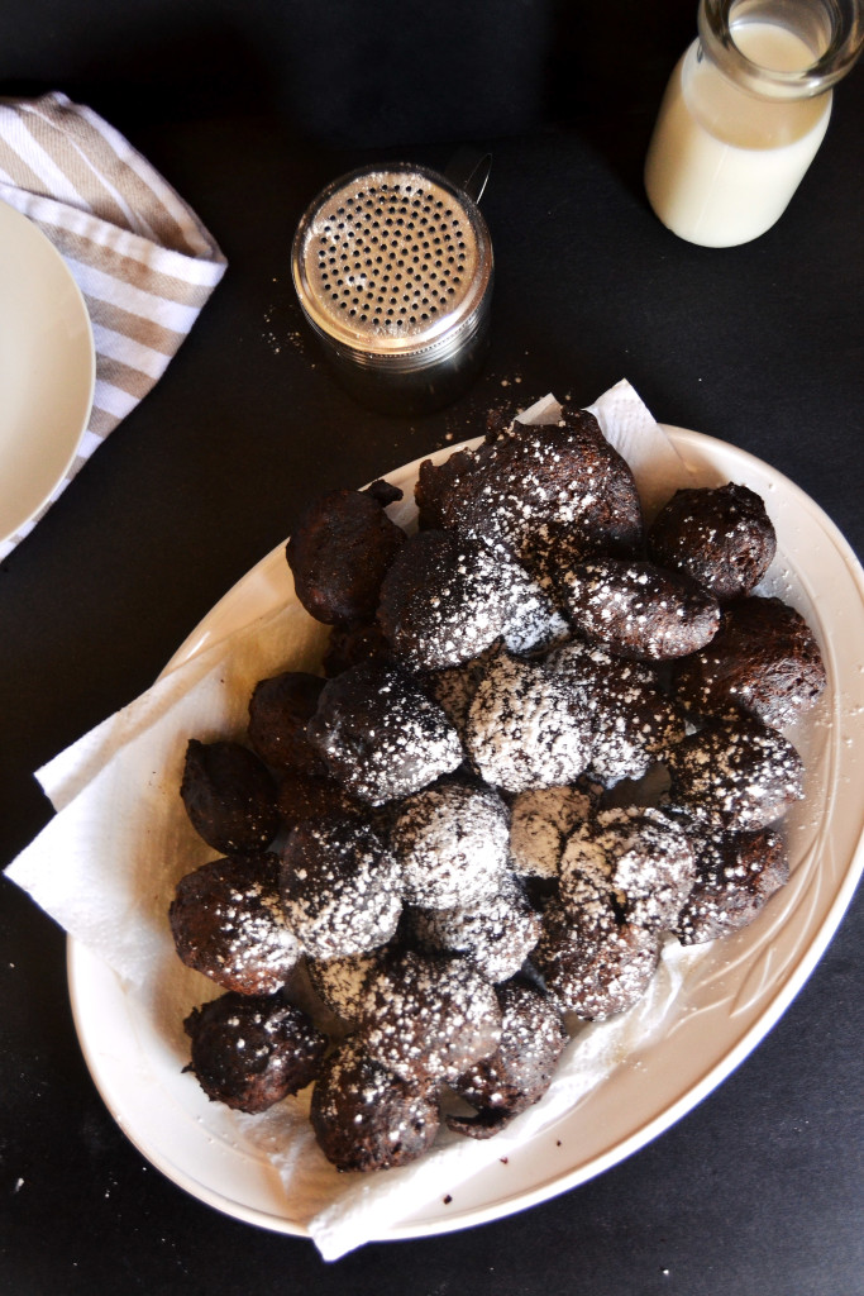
Hey, how wide's the perforated metal shaker lid near (392,266)? Round it.
About 7 centimeters, judging by the image.
Estimate the physical length of the dark brown fritter near (536,495) from the picture. Round it.
Looks like 7 centimeters.
I'm wondering how far the dark brown fritter near (536,495) is from the perforated metal shaker lid near (392,266). Round it.
Straight line: 9 centimeters.
